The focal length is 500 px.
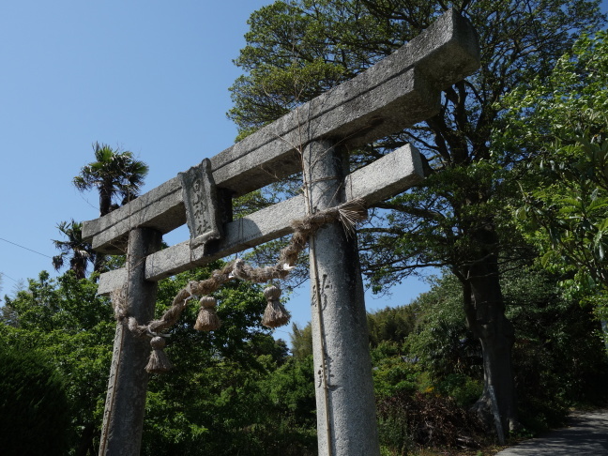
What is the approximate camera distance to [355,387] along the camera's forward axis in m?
3.61

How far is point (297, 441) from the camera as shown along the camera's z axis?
36.1ft

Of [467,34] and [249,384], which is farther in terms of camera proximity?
[249,384]

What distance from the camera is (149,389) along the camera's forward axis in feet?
30.4

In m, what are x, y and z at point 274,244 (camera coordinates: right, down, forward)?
(-0.70, 0.39, 11.77)

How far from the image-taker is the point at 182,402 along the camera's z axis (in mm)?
9563

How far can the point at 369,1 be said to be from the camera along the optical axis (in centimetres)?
1211

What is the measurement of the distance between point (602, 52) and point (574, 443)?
348 inches

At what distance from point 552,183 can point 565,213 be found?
2097mm

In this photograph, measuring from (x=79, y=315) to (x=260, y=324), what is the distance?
3.95 meters

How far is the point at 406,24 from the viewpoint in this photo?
12.4 m

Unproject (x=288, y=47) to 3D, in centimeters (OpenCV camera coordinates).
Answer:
(-40, -460, 1276)

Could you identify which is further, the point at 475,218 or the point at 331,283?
the point at 475,218

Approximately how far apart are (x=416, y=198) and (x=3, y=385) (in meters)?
8.11

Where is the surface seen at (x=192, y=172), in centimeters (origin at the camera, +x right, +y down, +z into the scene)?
(-119, -59, 531)

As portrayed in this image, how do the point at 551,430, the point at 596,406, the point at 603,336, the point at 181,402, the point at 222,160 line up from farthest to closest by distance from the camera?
the point at 596,406
the point at 551,430
the point at 603,336
the point at 181,402
the point at 222,160

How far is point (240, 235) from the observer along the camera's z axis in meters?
4.91

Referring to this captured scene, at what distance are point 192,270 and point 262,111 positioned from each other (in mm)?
4455

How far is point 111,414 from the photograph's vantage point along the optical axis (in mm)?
5253

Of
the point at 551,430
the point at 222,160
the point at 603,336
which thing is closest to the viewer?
the point at 222,160

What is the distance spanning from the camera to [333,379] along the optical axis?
3662 millimetres

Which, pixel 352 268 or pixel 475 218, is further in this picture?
pixel 475 218

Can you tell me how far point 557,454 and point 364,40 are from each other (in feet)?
33.5
